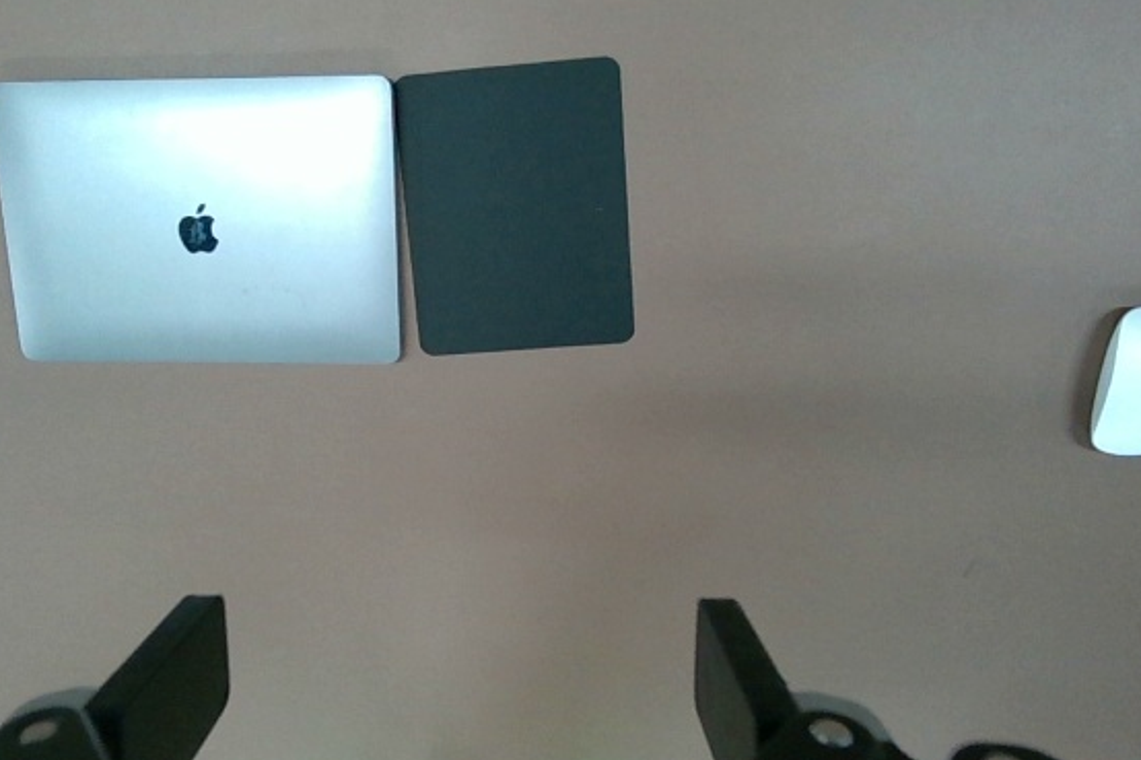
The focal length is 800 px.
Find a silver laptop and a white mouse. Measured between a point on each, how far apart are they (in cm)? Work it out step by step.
Silver laptop: at (196, 217), depth ≈ 59.3 cm
White mouse: at (1129, 396), depth ≈ 57.7 cm
Gap across the image ≈ 69.9 cm
Depth gap = 59.3 - 57.7 = 1.6 cm
Distance = √(gap across the image² + depth gap²) = √(69.9² + 1.6²) = 69.9 cm
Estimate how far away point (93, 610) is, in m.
0.67
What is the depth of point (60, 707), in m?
0.11
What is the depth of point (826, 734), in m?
0.10
